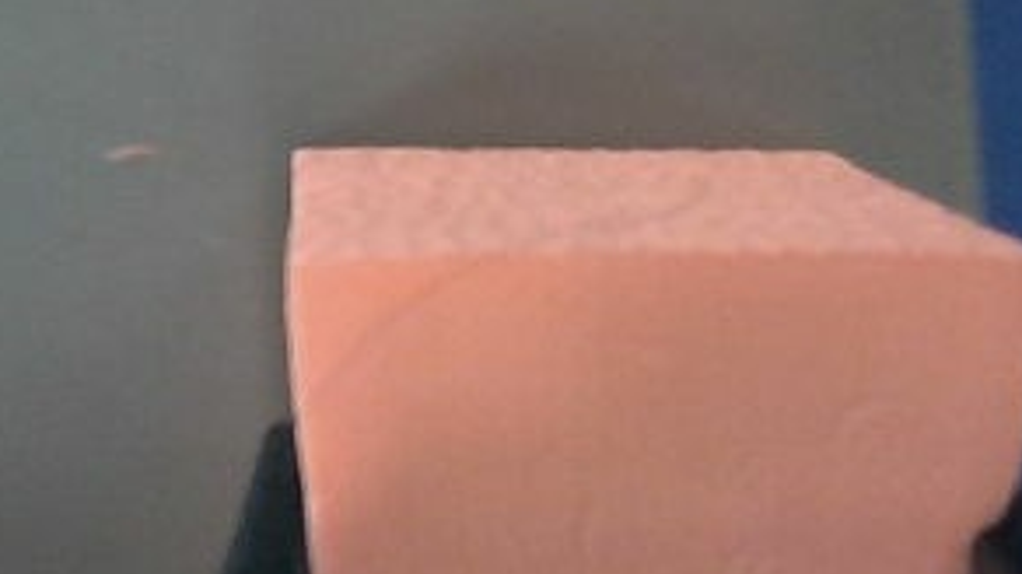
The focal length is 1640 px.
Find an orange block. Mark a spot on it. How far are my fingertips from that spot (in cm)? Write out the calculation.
Where the fingertips would meet: pixel (626, 517), depth ≈ 15.9 cm
Orange block: pixel (670, 421), depth ≈ 12.7 cm
Ahead = object depth - fingertip depth = 12.7 - 15.9 = -3.2 cm
Right of the fingertips ≈ 0.1 cm
Down from the fingertips ≈ -1.5 cm
Distance = √(ahead² + right² + down²) = √((-3.2)² + 0.1² + (-1.5)²) = 3.5 cm
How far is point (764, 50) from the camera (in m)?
0.197
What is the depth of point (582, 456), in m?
0.127
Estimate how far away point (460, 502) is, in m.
0.127
